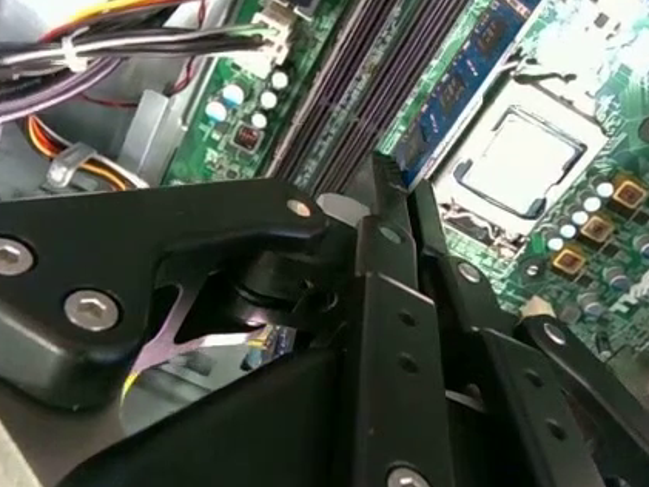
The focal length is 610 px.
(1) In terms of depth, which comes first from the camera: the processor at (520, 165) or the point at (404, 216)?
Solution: point at (404, 216)
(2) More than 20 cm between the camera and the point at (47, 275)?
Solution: No
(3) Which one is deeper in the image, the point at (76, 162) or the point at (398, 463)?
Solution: point at (76, 162)
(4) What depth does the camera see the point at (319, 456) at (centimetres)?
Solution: 7.4
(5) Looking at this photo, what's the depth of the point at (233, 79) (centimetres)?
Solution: 22.7
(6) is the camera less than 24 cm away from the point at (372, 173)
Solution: Yes
